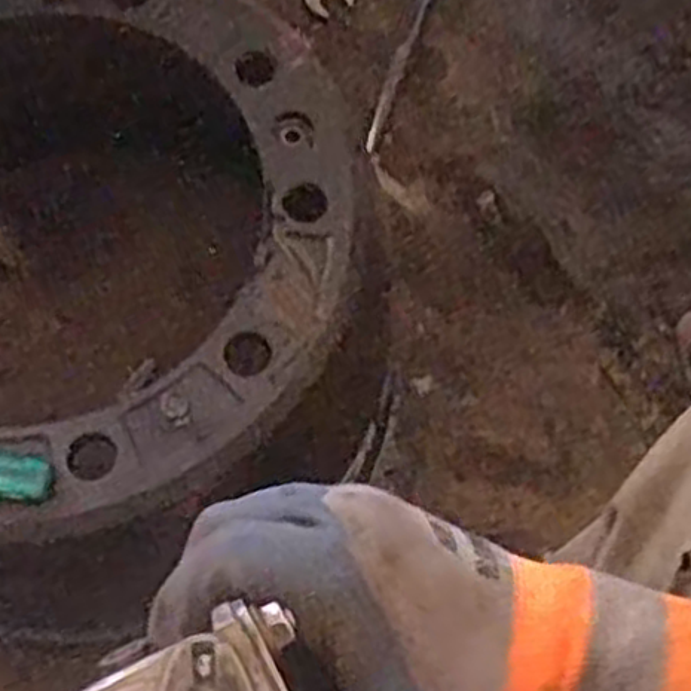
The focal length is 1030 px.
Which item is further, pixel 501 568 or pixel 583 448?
pixel 583 448

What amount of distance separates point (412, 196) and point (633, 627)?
631mm

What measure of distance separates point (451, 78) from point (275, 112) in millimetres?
366

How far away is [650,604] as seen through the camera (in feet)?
1.096

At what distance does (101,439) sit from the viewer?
0.555 m

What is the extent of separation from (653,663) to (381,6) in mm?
784

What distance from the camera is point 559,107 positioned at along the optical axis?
3.163 feet

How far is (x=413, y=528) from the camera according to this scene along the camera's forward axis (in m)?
0.318

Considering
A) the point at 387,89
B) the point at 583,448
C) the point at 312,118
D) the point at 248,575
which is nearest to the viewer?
the point at 248,575

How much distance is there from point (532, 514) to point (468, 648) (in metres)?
0.507

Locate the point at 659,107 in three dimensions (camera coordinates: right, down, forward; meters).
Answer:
(0.283, -0.215, 0.962)

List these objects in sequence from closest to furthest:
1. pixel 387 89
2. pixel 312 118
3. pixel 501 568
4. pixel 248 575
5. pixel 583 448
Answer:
pixel 248 575 < pixel 501 568 < pixel 312 118 < pixel 583 448 < pixel 387 89

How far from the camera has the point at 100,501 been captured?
546 millimetres

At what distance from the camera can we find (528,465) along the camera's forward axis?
82.1 centimetres

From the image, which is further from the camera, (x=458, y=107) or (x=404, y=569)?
(x=458, y=107)

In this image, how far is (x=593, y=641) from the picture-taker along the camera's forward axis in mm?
316

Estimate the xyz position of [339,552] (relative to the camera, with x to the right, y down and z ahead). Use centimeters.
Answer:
(-0.2, 6.0, 29.6)

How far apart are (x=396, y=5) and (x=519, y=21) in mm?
116

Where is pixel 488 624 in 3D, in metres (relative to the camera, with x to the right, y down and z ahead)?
(0.042, 0.083, 0.308)

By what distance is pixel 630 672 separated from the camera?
0.312 metres

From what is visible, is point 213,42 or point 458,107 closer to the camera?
point 213,42

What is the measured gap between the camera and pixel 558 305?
0.889m

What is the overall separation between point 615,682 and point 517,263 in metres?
0.618
